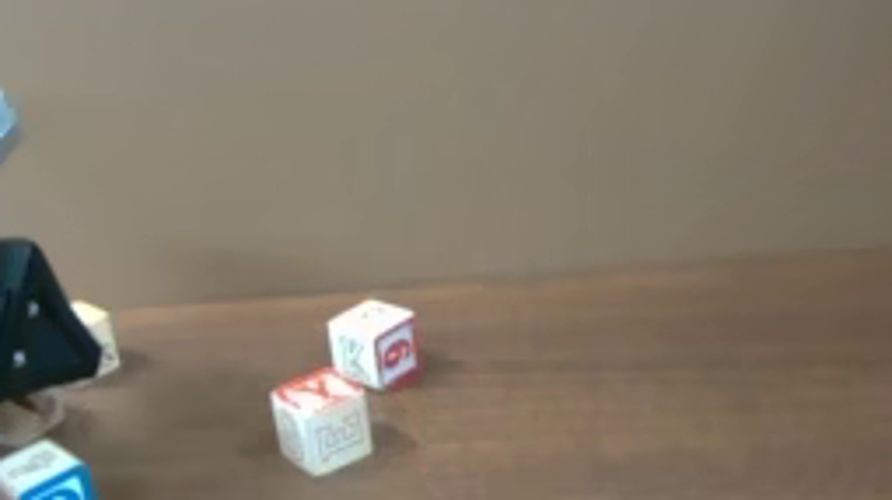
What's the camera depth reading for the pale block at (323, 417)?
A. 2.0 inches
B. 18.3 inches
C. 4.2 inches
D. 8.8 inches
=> B
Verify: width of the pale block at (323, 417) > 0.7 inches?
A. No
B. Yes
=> B
